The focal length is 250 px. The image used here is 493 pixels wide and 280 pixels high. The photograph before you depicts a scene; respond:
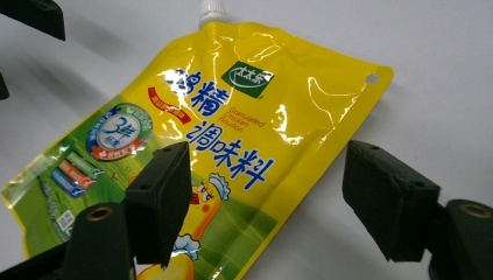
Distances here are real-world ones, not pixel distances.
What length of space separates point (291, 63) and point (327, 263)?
0.114 meters

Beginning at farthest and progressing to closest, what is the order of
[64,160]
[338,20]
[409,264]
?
1. [338,20]
2. [64,160]
3. [409,264]

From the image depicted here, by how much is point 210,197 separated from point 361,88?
0.328 ft

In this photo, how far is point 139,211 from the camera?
0.212 feet

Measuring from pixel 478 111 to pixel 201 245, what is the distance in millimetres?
164

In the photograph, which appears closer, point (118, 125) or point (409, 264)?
point (409, 264)

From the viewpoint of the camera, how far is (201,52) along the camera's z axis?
7.07 inches

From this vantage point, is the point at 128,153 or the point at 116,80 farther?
the point at 116,80

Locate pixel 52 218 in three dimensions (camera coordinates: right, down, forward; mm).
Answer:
(-107, 44, 139)

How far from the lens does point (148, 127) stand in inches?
6.29

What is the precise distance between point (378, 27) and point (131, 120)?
178 millimetres

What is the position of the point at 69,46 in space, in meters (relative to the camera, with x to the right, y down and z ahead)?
(-0.163, -0.087, 0.231)

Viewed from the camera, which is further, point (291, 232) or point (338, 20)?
point (338, 20)

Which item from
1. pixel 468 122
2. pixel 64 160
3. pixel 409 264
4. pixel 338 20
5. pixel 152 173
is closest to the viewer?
pixel 152 173

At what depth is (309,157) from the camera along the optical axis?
0.129m

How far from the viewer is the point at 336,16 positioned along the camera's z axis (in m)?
0.185

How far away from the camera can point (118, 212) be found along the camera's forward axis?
6.3 centimetres

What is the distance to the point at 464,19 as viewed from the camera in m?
0.163

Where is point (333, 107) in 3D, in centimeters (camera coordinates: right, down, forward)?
(4.7, -1.7, 13.7)

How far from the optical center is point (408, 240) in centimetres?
6.8

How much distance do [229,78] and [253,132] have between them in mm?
46

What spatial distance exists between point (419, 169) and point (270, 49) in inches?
4.41

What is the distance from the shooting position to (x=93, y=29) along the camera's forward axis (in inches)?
9.21
